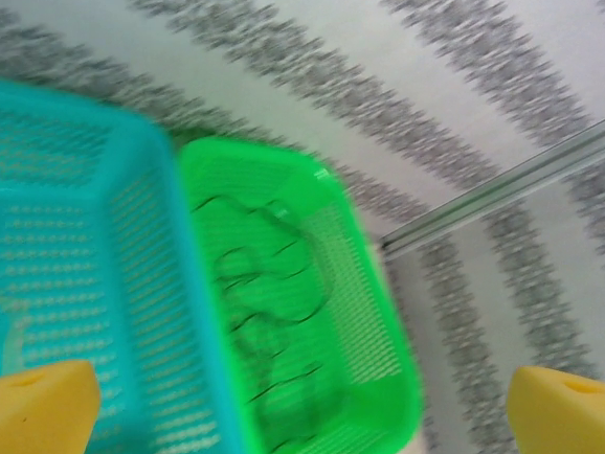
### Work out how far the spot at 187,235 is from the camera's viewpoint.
36.4 centimetres

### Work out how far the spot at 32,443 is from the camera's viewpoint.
7.3 centimetres

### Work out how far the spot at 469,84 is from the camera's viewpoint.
49.0 centimetres

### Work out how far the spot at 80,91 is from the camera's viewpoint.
42.2 centimetres

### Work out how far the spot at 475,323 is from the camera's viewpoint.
67.7 centimetres

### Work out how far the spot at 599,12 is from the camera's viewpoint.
42.3 centimetres

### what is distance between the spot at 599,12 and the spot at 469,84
13.5 centimetres

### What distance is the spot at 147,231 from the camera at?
38.6 centimetres

